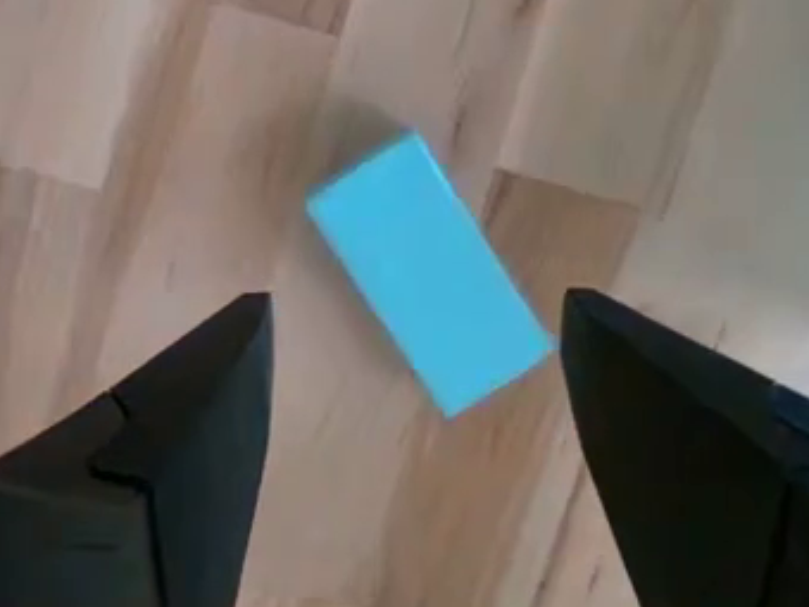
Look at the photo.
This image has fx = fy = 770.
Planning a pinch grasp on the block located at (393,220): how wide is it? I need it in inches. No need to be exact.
1
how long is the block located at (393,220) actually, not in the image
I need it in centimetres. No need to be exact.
6
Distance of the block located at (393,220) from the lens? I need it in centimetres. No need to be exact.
17
